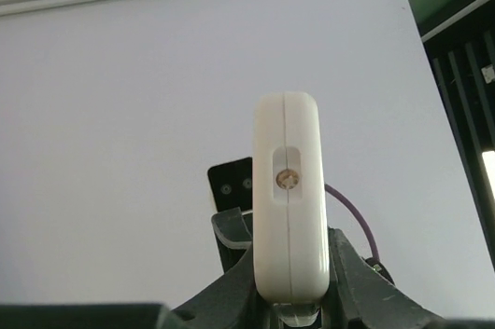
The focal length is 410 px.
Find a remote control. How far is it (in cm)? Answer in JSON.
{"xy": [290, 202], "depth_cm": 9.0}
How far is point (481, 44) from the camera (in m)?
2.207
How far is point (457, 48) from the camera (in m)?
2.356
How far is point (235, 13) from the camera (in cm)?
80.2
